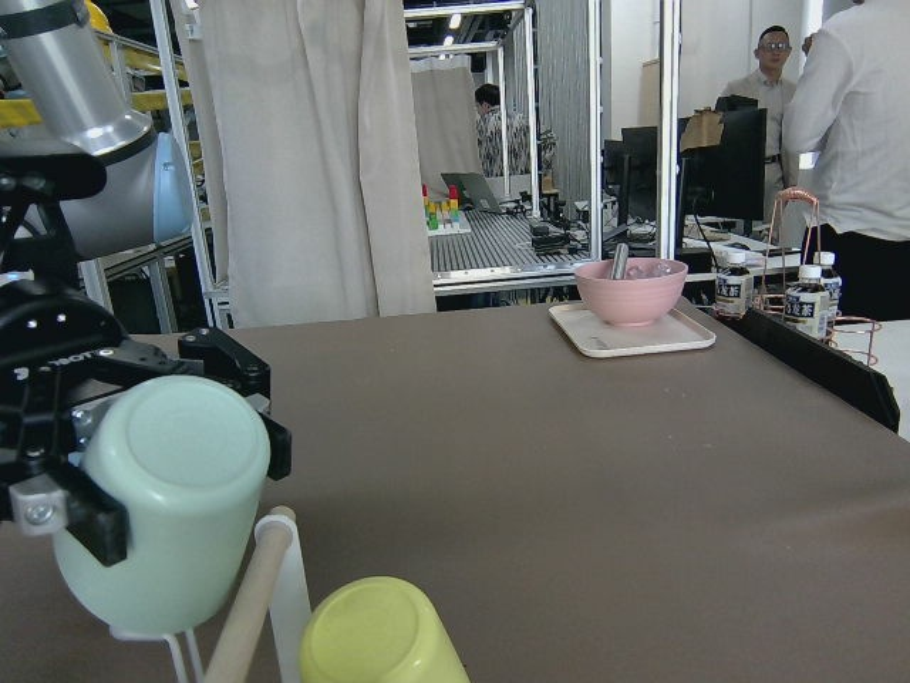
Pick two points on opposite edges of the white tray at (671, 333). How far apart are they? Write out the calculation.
True size: about 25.5 cm
Edges: (564, 328), (715, 338)
Size in the image = sqrt((715 - 564)^2 + (338 - 328)^2) = 151 px
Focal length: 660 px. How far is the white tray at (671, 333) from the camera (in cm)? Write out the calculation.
Depth = focal length * true size / size in the image = 660 * 25.5 / 151 = 111.5 cm
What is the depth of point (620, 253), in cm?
124.3
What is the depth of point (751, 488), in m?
0.632
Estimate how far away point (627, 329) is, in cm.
114.6
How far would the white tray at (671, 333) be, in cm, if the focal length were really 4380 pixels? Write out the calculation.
Depth = focal length * true size / size in the image = 4380 * 25.5 / 151 = 739.7 cm
